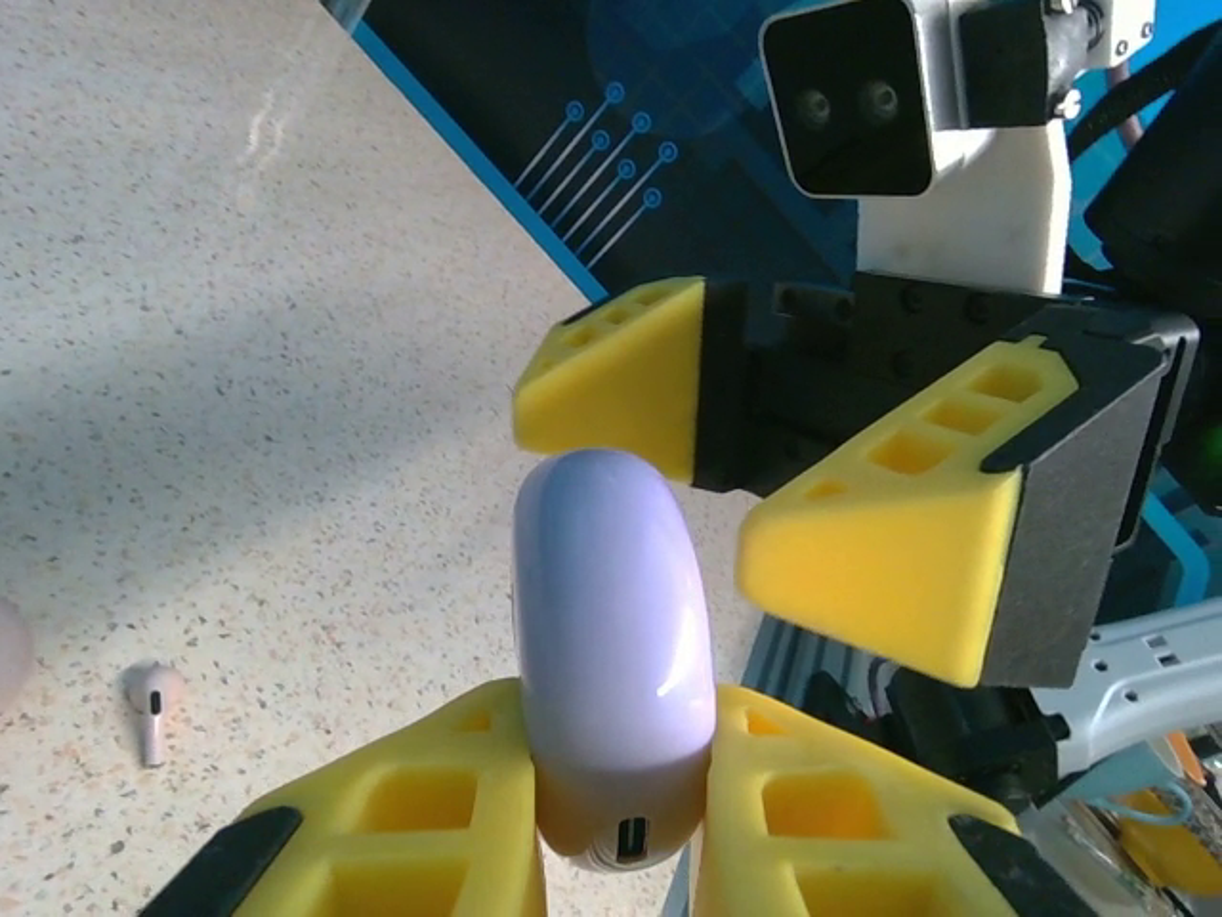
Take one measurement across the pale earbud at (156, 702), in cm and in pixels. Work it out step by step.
Physical size ~ 3.2 cm
Edge pixels: (156, 665), (156, 765)
Apparent size = 765 - 665 = 100 px
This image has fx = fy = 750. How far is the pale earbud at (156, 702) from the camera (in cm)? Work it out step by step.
Depth = focal length * physical size / apparent size = 750 * 3.2 / 100 = 24.0 cm
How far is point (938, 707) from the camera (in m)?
0.404
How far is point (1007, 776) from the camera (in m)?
0.378
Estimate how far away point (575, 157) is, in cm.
71.6
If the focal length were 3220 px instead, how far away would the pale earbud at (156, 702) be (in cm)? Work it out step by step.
Depth = focal length * physical size / apparent size = 3220 * 3.2 / 100 = 103.0 cm
